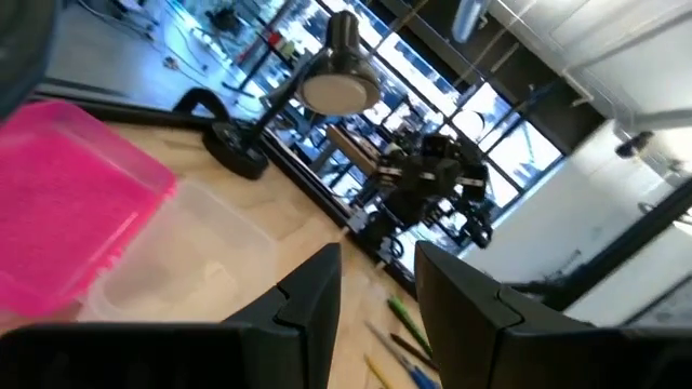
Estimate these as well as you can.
**how much farther is the spot at pixel column 283, row 17 compared to the spot at pixel column 184, row 195**
That's about 3.85 meters.

**What's the distance from my viewpoint to the spot at pixel column 526, row 271?**
3.80 meters from the camera.

**distance from camera to the spot at pixel column 256, row 303?**
That's 0.07 meters.

**Can you estimate how far the spot at pixel column 184, row 195 is from the spot at pixel column 283, row 17?**
My estimate is 4.47 meters.

**So is the spot at pixel column 497, row 15 further from the camera than 9 meters, would you say? Reply YES or NO.**
NO.

**How far back from the lens is the spot at pixel column 598, row 314?**
Depth: 3.04 meters.

**what is distance of the spot at pixel column 556, row 18 to the camera**
It's roughly 3.22 meters from the lens.

